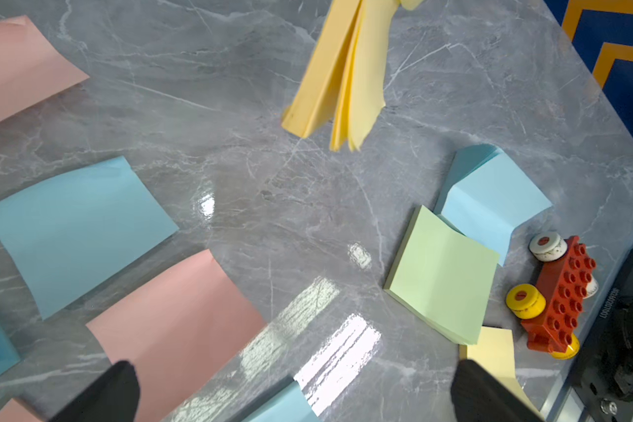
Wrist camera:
Q1. Rotate the picture 270 degrees clockwise. Does the curled pink page seen at (178, 331) end up above or below the curled blue page seen at (79, 228)?
A1. Above.

Q2. To line up the gripper with the curled blue page seen at (79, 228), which way, left or right, should the gripper be moved in the camera's view?
A2. Left.

